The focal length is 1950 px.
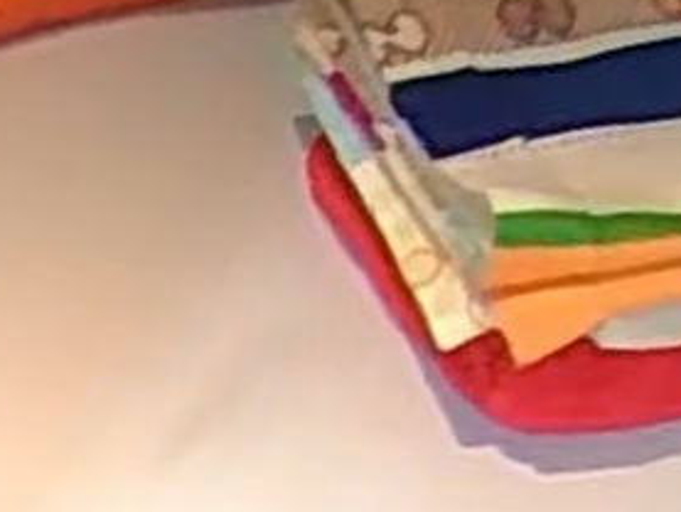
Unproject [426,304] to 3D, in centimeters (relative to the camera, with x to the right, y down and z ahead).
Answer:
(2.5, 1.4, 57.1)

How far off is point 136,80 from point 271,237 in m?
0.103

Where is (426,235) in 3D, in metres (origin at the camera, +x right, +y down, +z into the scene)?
(0.026, -0.006, 0.585)

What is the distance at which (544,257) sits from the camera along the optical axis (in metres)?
0.538

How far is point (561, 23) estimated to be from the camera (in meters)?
0.656

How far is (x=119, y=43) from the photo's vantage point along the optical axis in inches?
31.23

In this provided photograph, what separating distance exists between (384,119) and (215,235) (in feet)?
0.506

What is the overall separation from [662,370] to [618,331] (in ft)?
0.089

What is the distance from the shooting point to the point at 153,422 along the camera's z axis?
2.362ft

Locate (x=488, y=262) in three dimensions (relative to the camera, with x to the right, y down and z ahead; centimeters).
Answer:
(4.1, 0.2, 54.4)

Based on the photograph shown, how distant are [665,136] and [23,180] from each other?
296mm

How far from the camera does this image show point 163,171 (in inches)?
30.58

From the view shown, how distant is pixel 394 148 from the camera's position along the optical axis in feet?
1.998

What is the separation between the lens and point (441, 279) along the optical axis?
56.9cm

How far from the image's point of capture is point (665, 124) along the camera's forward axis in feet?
1.968

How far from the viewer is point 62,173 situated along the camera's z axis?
0.781m
